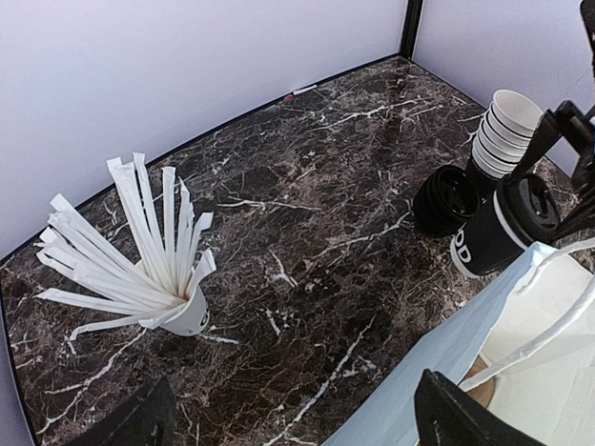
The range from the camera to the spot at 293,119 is sixty-four centimetres.
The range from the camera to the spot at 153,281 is thirty-four centimetres.
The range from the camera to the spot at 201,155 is fifty-nine centimetres.
